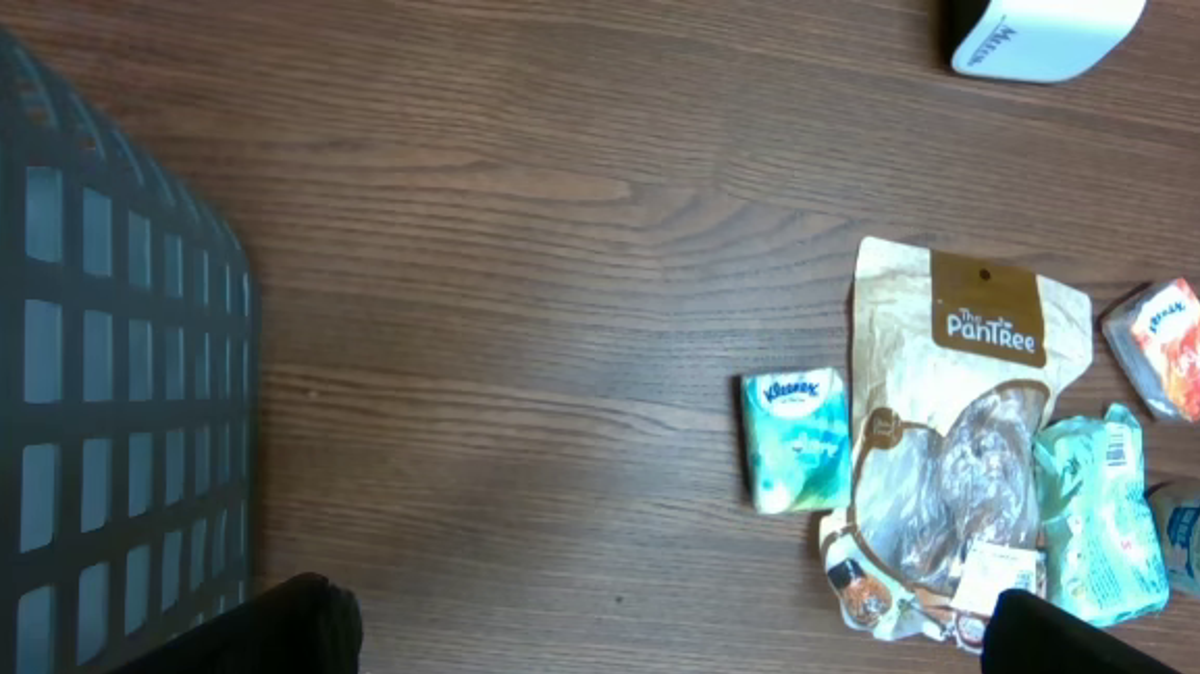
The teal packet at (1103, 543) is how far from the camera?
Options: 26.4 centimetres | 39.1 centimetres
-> 39.1 centimetres
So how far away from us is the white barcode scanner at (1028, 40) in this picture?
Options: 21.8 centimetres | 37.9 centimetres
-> 37.9 centimetres
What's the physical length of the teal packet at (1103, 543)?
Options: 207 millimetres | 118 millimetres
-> 118 millimetres
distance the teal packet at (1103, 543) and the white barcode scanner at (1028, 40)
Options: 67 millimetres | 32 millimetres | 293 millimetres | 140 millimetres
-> 293 millimetres
